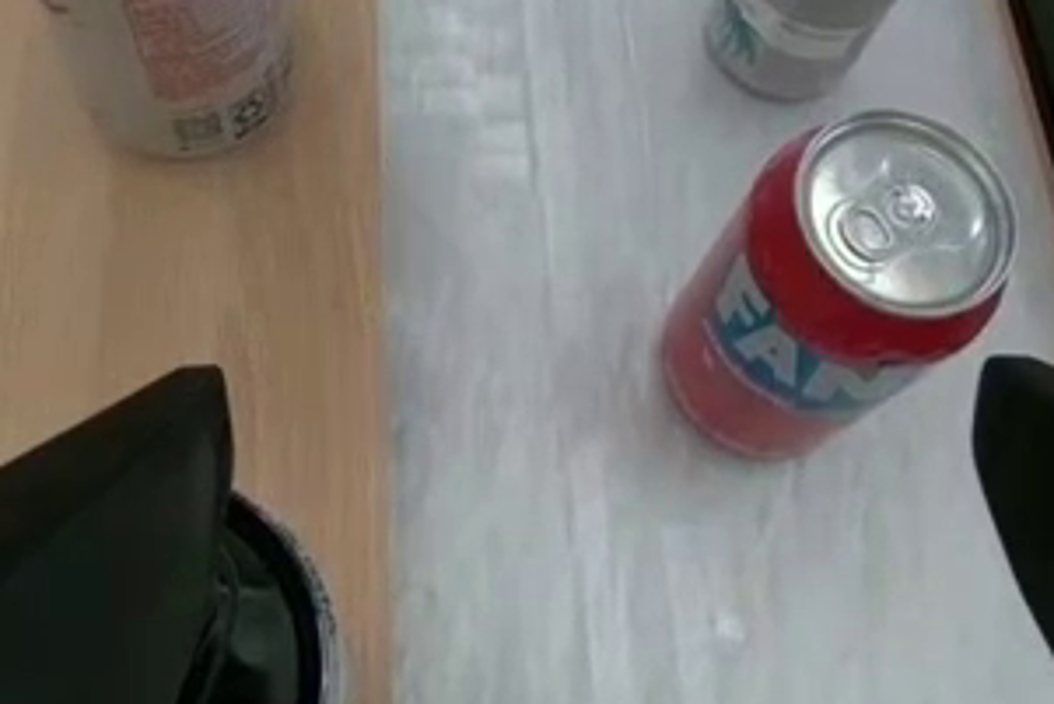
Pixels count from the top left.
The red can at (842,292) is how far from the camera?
Approximately 26.2 centimeters
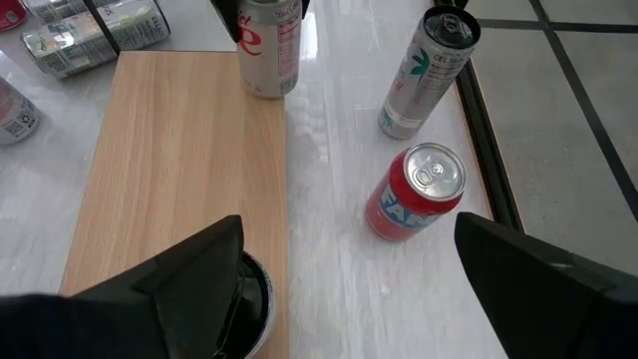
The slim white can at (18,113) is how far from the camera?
Approximately 35.0 centimeters
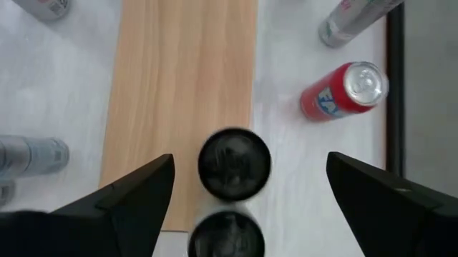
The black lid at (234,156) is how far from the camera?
Approximately 16.9 centimeters
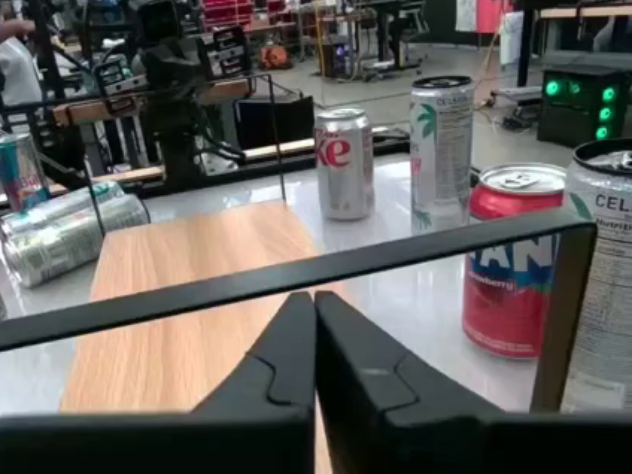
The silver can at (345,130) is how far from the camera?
Approximately 52.6 centimeters
